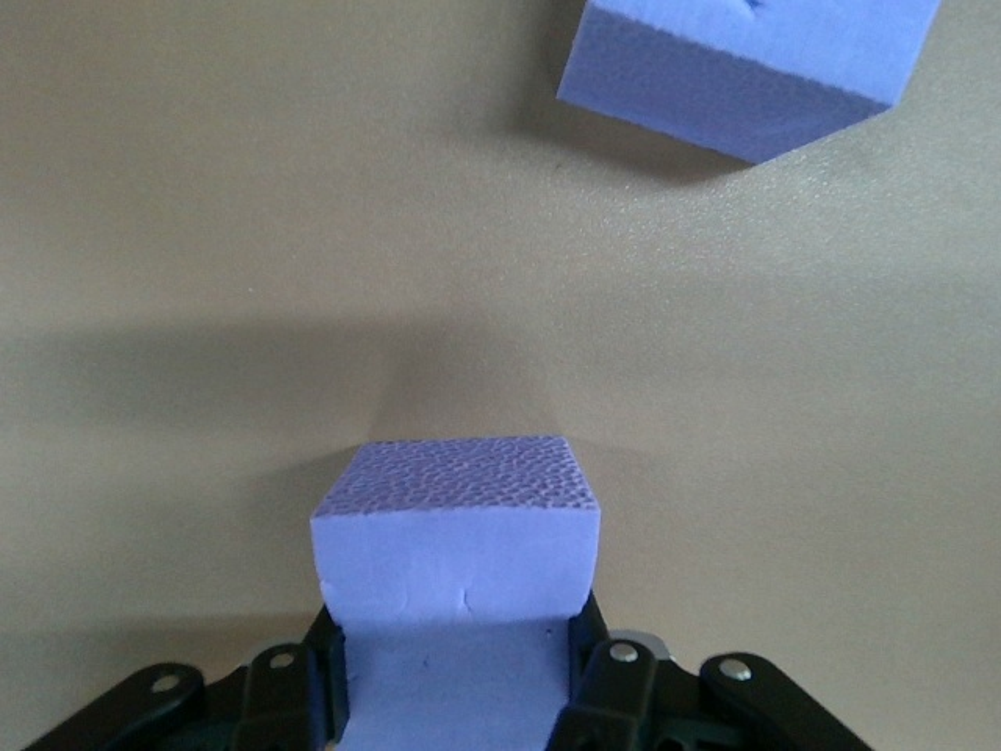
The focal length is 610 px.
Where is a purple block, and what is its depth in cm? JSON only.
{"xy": [748, 79], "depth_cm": 11.6}
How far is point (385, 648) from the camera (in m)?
0.133
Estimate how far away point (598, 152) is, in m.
0.166
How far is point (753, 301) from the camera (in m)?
0.174
